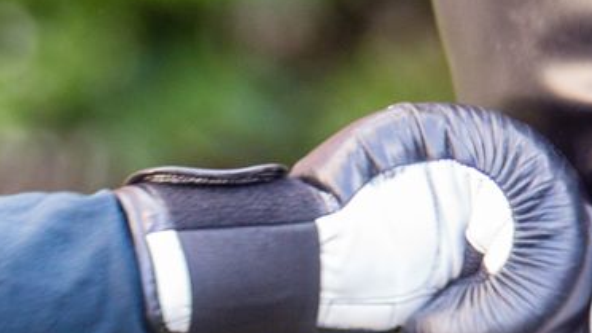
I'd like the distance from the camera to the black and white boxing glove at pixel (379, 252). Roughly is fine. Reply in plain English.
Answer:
From where the picture was taken, the black and white boxing glove at pixel (379, 252) is about 152cm away.
